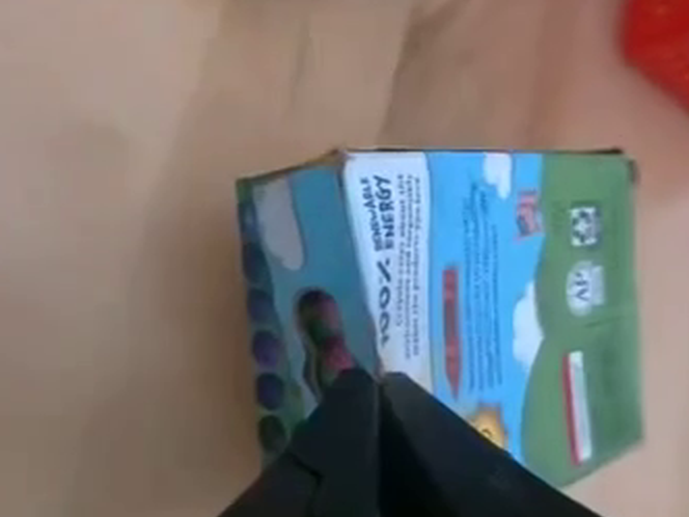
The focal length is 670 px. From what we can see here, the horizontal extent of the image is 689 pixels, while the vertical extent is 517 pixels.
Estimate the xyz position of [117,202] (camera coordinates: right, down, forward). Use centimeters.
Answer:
(-4.5, -1.1, 13.1)

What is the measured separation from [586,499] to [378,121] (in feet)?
0.406

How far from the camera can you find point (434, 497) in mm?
69

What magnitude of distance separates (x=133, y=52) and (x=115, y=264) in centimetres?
4.4

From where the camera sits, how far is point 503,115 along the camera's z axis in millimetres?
194

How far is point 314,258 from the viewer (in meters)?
0.114

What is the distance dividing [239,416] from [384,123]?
8.0 cm

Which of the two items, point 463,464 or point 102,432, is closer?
point 463,464

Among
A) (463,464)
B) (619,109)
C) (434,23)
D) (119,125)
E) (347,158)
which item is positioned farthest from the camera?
(619,109)

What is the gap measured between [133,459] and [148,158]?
60 millimetres

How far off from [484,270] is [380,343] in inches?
1.15

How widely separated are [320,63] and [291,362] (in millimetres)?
77

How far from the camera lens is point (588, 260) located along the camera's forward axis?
152 mm

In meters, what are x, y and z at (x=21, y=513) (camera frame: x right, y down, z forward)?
(-0.057, 0.045, 0.116)

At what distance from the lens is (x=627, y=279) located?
0.163 m

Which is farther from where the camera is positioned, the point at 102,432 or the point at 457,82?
the point at 457,82

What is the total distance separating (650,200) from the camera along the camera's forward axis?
0.750 feet

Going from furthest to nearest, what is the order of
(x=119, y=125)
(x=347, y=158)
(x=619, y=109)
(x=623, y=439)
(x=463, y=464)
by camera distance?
(x=619, y=109) → (x=623, y=439) → (x=119, y=125) → (x=347, y=158) → (x=463, y=464)

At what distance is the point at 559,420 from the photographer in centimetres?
14.3

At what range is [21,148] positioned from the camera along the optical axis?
0.123 m

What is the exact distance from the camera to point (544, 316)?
0.140 m

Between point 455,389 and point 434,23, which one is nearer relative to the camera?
point 455,389

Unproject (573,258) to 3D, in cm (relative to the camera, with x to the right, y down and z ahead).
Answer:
(5.0, 0.0, 14.9)
